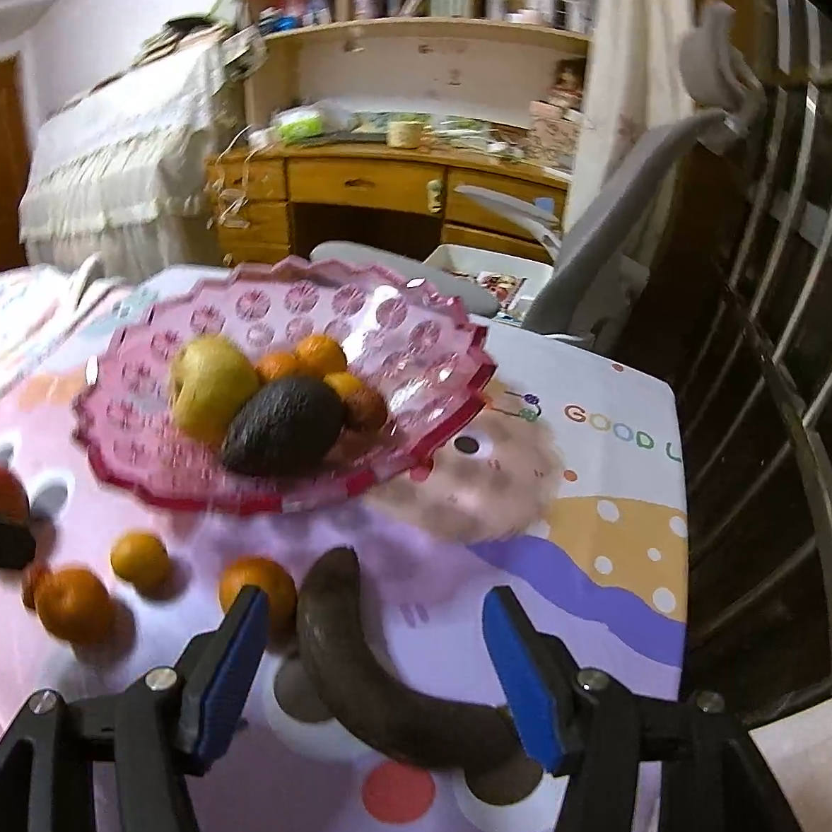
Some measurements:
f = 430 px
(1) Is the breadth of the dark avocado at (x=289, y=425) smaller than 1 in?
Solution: No.
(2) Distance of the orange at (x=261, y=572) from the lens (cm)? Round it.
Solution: 20 cm.
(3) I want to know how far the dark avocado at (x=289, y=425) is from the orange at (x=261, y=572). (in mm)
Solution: 84 mm.
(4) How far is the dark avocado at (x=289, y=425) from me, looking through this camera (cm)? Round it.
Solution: 24 cm.
